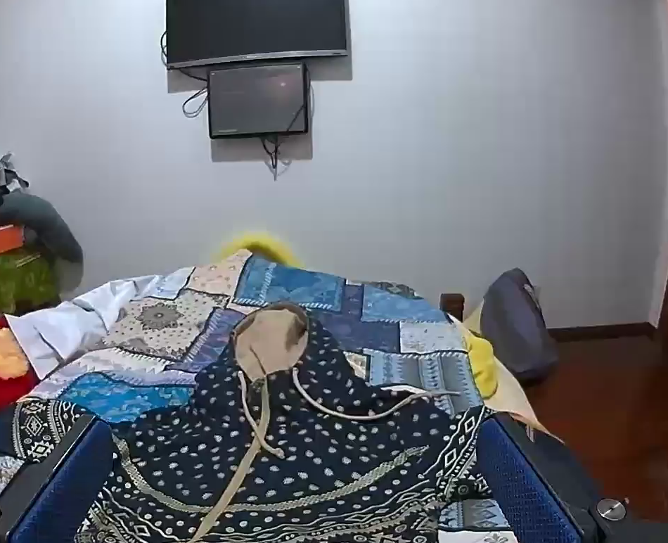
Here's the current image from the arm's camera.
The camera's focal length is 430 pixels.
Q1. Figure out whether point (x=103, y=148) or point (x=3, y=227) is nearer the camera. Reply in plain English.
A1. Going with point (x=3, y=227).

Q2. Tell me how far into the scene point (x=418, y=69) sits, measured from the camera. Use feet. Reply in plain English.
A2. Estimated at 5.4 feet.

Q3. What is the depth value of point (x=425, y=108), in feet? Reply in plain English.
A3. I'd estimate 5.6 feet.

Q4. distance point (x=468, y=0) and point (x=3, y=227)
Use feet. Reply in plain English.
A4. roughly 7.2 feet

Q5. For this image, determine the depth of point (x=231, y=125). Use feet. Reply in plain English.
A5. The camera is 5.4 feet from point (x=231, y=125).

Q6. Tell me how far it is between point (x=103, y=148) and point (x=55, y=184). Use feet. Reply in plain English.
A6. My estimate is 1.1 feet.

